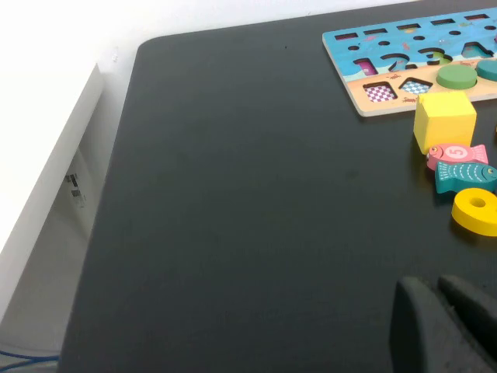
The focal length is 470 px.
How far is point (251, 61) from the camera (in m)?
0.541
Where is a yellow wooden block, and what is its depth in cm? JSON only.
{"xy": [446, 114], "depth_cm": 35.1}
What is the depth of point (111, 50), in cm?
62.1
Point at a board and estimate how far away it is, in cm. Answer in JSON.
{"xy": [387, 64], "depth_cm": 49.3}
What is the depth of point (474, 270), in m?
0.278
